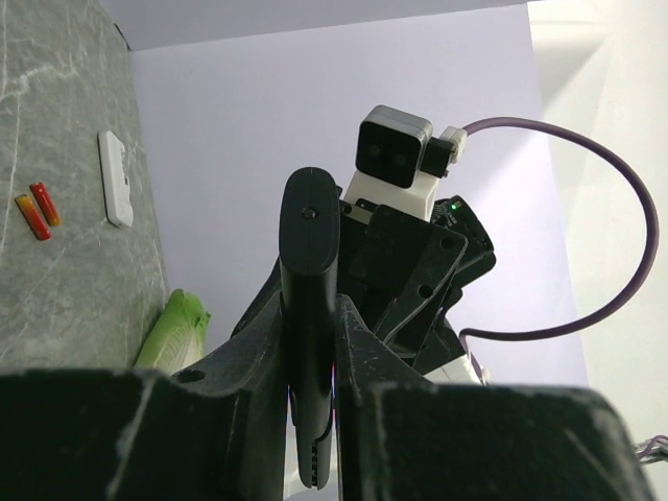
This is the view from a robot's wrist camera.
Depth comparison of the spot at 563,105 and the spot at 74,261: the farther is the spot at 563,105.
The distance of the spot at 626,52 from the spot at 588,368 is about 0.821 m.
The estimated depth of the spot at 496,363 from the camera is 0.886 m.
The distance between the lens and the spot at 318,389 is 0.125 m.
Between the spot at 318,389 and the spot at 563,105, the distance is 1.149 m.
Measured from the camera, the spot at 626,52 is 1.055 m away.
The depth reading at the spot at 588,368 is 0.984 m.
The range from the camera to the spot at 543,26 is 1.026 m.
